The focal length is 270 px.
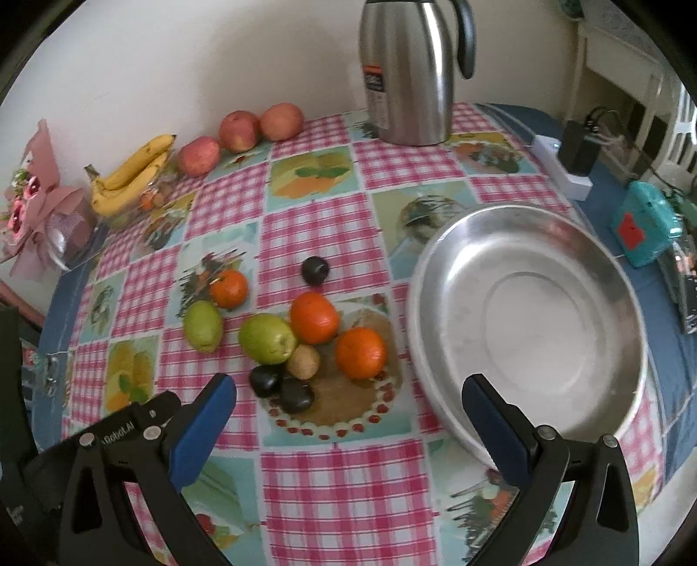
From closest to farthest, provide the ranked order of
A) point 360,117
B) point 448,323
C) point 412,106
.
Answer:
point 448,323, point 412,106, point 360,117

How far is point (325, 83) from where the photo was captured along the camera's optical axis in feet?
1.163

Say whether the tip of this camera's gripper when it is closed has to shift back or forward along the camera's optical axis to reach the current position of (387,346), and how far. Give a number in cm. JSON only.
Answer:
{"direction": "forward", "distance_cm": 7.3}

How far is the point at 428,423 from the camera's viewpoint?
0.558 ft

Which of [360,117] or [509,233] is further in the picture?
[360,117]

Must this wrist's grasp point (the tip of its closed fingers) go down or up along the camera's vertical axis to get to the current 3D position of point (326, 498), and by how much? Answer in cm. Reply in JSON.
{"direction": "down", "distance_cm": 10.7}

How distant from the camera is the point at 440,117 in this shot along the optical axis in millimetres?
283

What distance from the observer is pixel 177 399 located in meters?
0.163

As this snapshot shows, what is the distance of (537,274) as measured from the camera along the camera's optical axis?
20.5cm

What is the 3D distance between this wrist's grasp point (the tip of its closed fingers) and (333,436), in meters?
0.080

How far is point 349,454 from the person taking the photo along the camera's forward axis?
0.554 feet

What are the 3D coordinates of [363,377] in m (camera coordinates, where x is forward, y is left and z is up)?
(0.177, -0.011, -0.053)

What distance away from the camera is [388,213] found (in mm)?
264

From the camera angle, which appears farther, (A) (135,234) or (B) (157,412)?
(A) (135,234)

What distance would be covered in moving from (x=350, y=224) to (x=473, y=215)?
0.401ft

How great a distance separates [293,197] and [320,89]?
0.257m

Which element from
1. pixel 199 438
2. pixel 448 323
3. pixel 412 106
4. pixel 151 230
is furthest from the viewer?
pixel 151 230

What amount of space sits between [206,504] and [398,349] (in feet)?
0.711

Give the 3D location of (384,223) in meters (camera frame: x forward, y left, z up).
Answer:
(0.259, -0.037, 0.077)

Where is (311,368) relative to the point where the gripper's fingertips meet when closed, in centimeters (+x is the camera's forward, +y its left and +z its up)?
(5.8, 2.7, -1.3)

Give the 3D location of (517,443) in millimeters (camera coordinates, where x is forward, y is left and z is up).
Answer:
(59, -50, -43)

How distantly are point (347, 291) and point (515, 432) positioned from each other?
18.1 centimetres

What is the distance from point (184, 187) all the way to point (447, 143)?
44.3 cm

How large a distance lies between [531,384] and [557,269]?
120 mm

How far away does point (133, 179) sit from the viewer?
1.139 ft

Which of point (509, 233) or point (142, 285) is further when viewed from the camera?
point (142, 285)

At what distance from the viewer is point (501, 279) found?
20.9 centimetres
